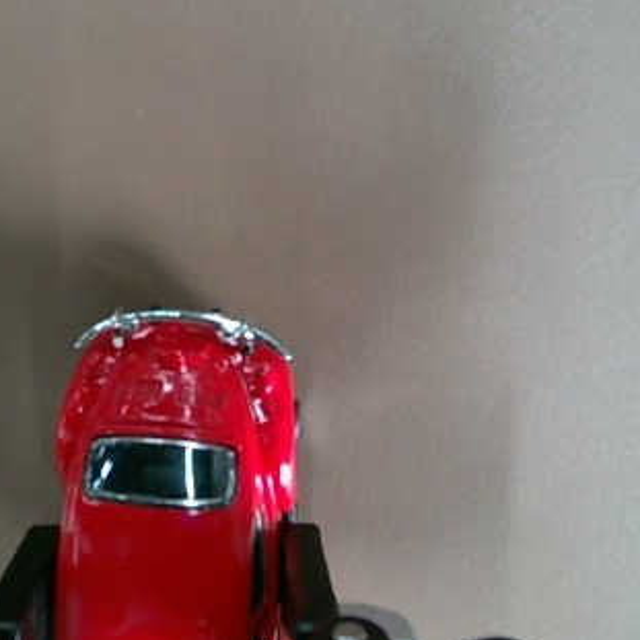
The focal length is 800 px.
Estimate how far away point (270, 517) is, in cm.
14.1
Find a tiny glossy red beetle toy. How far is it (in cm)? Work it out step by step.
Pixel: (175, 451)
Opposite edges: (62, 529), (280, 529)
Span in pixels = 280 - 62 = 218 px
Actual span ~ 3.8 cm
Distance = focal length * actual span / span in pixels = 800 * 3.8 / 218 = 13.9 cm
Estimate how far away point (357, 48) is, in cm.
14.2
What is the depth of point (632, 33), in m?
0.135
